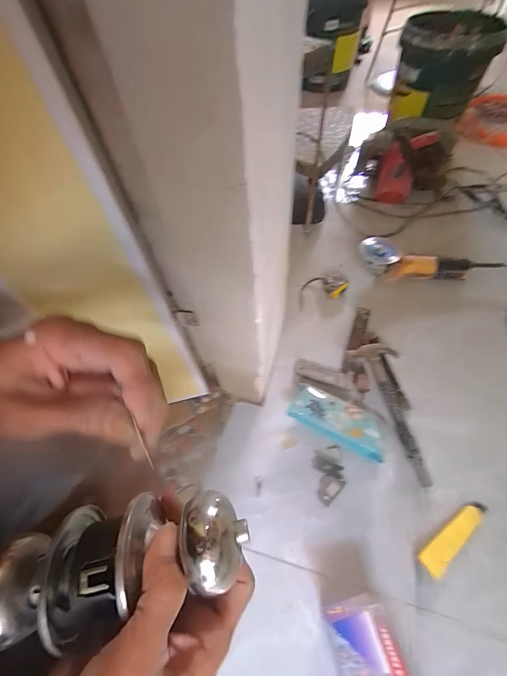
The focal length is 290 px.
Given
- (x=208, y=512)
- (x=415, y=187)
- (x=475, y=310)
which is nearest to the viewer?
(x=208, y=512)

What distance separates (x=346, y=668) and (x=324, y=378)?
1.421ft

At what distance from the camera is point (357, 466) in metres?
0.552

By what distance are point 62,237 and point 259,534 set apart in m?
0.523

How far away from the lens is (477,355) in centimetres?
68.1

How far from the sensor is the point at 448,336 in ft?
2.340

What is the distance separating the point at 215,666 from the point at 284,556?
378 mm

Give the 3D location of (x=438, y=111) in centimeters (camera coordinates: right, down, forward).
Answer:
(68.3, -83.7, 108.4)

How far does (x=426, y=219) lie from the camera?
0.943 m

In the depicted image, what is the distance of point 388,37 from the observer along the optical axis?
5.252 feet

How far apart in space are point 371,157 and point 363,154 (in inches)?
1.31

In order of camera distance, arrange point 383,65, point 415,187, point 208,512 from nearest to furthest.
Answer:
point 208,512 → point 415,187 → point 383,65

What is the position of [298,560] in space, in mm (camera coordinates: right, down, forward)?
(74, 368, 486)

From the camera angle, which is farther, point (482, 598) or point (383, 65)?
point (383, 65)

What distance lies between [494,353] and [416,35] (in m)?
1.009

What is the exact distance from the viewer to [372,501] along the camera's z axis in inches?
20.42

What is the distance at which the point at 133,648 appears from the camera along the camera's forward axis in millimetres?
138

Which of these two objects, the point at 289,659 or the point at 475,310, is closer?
the point at 289,659

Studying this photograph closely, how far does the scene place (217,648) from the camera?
0.556 ft

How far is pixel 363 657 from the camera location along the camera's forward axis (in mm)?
373

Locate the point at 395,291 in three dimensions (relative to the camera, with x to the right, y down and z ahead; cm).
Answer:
(37.4, -12.3, 77.5)

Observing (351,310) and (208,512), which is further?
(351,310)

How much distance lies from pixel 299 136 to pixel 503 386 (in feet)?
2.605
